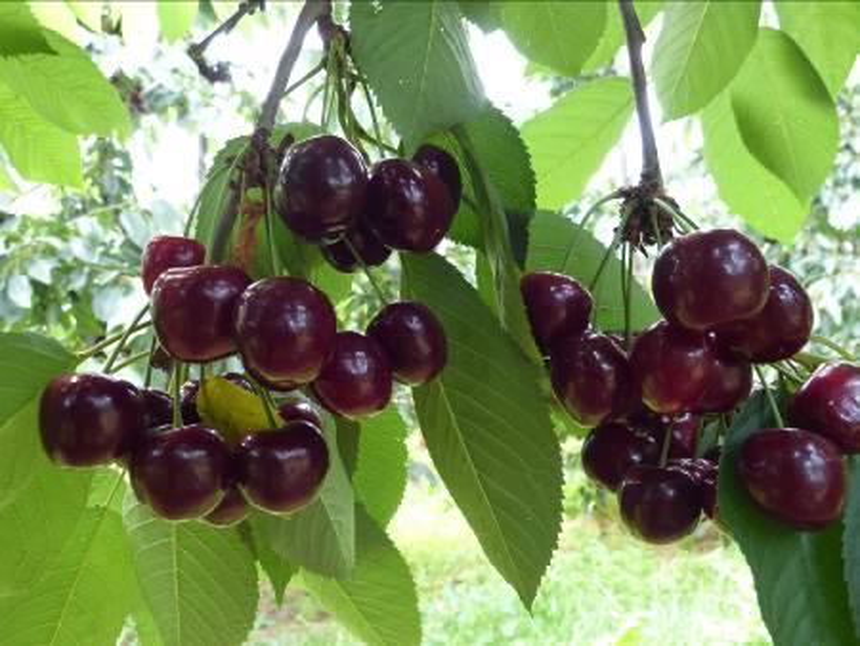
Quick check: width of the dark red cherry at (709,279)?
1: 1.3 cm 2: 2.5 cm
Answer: 2
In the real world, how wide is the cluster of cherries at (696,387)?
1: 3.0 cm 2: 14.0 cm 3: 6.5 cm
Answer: 3
